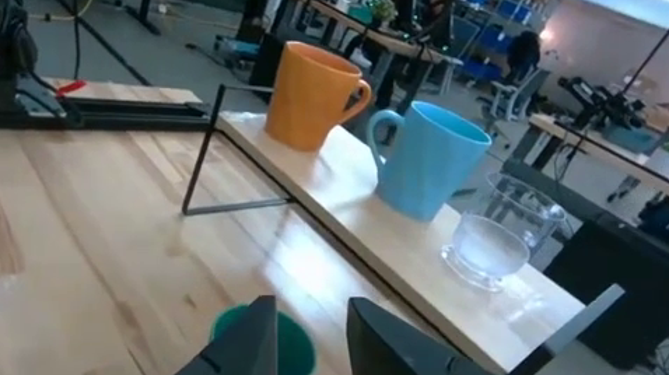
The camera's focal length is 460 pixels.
> Reading this image like a line of English text, which would you reach first, the blue mug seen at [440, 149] or the green cup seen at [297, 353]?
1. the green cup
2. the blue mug
1.
> Which horizontal direction in the image must a gripper holding the orange cup seen at [318, 79] go to deliver it to the blue mug, left or right?
1. left
2. right
2.
